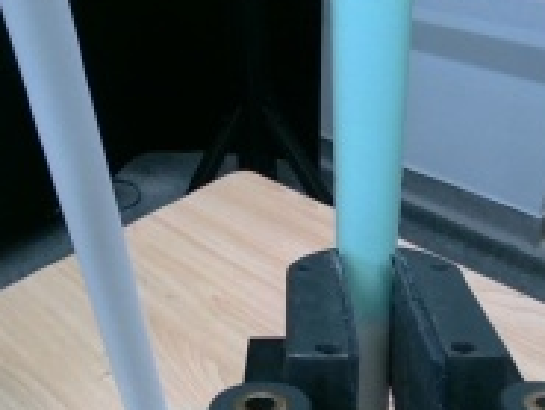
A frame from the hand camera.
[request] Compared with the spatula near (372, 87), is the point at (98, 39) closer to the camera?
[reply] No
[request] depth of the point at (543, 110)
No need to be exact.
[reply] Roughly 143cm from the viewpoint.
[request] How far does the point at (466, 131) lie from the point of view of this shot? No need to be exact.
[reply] 159cm.
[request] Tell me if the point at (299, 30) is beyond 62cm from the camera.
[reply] Yes
